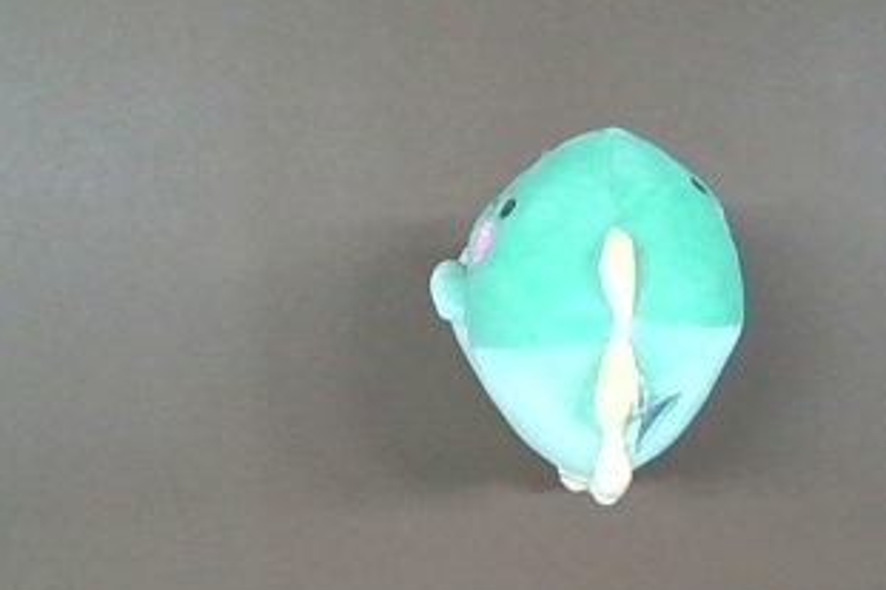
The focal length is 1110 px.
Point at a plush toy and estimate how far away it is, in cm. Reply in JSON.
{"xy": [588, 300], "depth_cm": 37.2}
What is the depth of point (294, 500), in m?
0.563
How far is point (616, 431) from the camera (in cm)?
37.9
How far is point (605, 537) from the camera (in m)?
0.563
